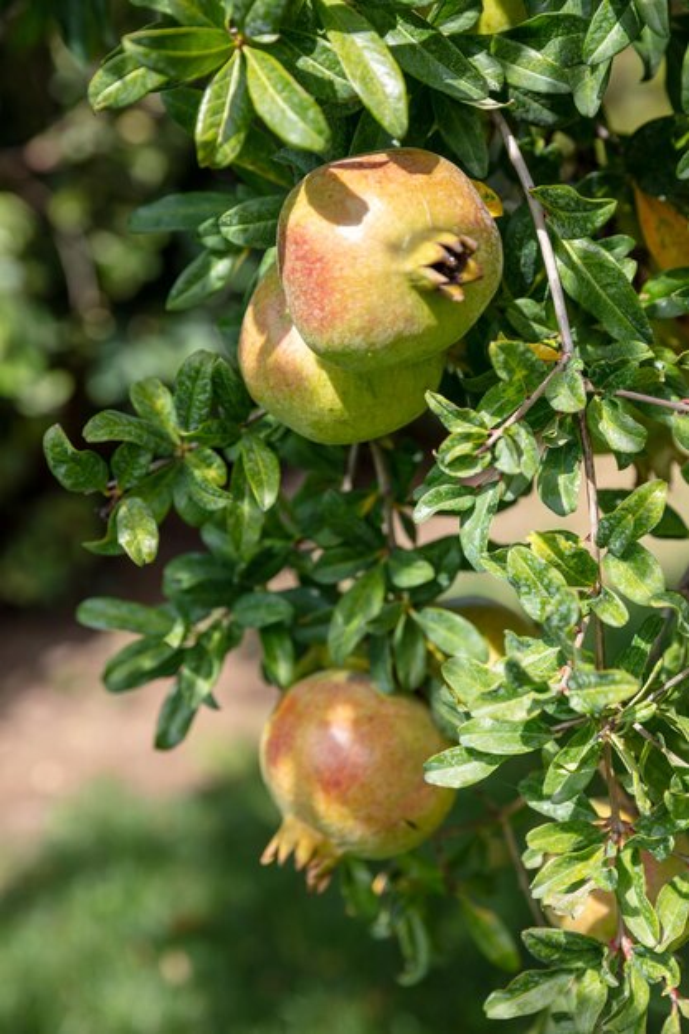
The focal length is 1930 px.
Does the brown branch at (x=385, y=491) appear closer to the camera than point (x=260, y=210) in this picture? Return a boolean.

false

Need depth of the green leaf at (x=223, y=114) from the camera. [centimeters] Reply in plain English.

The estimated depth of the green leaf at (x=223, y=114) from the camera is 66.6 cm.

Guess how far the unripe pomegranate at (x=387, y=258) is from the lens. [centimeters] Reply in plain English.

The unripe pomegranate at (x=387, y=258) is at a depth of 67.1 cm.

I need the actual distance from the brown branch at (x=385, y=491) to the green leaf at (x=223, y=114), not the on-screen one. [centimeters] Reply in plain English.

The real-world distance between the brown branch at (x=385, y=491) and the green leaf at (x=223, y=114) is approximately 26.8 cm.

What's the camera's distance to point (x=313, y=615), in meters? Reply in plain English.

Along the camera's viewing axis, point (x=313, y=615) is 0.913 m out.

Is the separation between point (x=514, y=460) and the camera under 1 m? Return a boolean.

true

